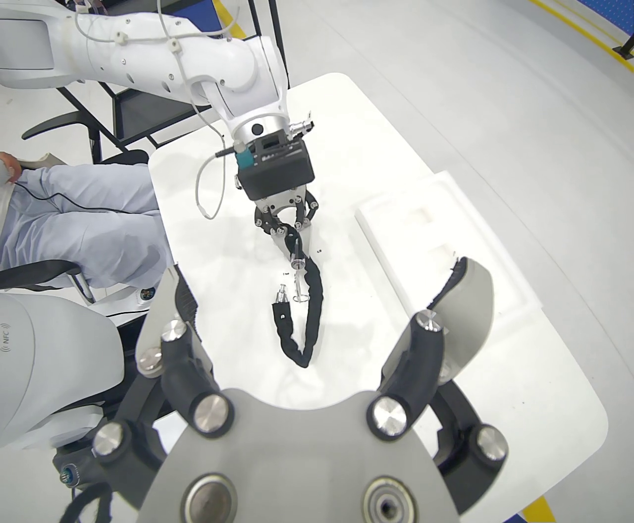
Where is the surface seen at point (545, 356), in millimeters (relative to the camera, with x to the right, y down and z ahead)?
(417, 182, 383)

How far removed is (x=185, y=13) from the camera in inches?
59.46

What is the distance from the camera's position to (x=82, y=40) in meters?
0.25

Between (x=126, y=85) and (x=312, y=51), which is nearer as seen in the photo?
(x=126, y=85)

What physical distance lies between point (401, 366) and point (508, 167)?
1.57 m

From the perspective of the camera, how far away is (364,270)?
1.531ft

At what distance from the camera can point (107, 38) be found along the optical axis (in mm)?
248

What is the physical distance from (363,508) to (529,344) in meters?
0.53

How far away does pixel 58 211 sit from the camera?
63.8 cm

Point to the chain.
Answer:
(313, 296)

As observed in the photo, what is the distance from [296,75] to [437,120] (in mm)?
943

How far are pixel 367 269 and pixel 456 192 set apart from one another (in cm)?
23.5

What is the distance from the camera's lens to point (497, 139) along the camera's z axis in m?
1.23

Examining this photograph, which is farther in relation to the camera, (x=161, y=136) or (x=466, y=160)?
(x=161, y=136)

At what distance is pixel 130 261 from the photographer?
63.7cm

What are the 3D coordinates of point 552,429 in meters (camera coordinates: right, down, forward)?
(0.407, 0.293, 0.345)

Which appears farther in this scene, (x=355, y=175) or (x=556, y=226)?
(x=556, y=226)

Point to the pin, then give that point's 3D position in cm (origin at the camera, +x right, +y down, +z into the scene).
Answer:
[281,296], at (-5.4, 8.4, 45.9)

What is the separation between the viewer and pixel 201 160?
594 mm
